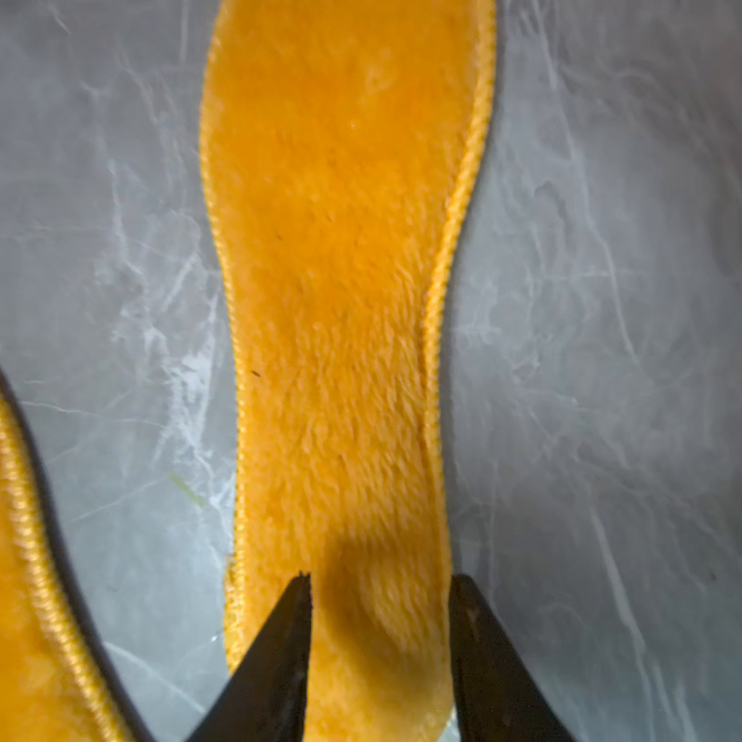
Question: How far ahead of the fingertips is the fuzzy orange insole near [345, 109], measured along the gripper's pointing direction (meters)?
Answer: About 0.064 meters.

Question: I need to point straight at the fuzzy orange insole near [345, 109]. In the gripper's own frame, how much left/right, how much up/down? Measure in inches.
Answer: It's 0.4 inches to the left and 3.7 inches up.

